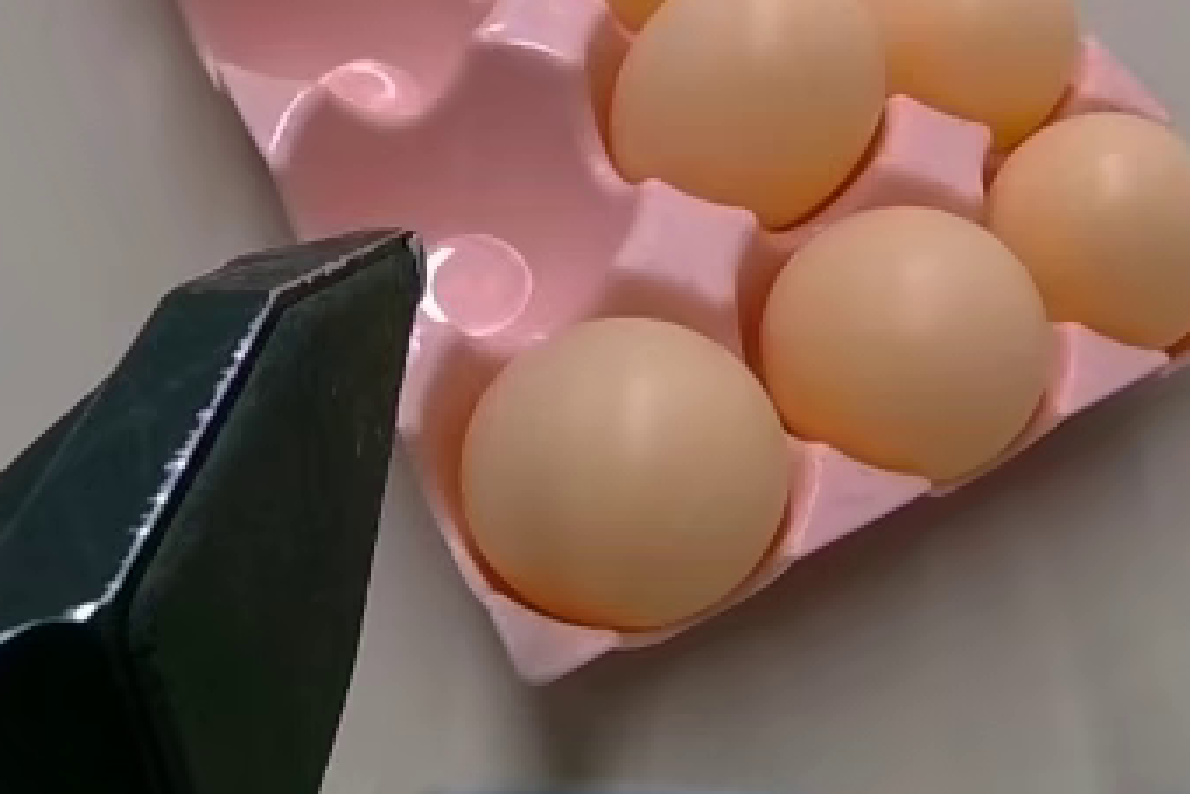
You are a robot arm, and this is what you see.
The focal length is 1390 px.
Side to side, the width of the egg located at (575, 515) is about 1.6 in.
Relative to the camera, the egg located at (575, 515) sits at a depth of 6.4 in.
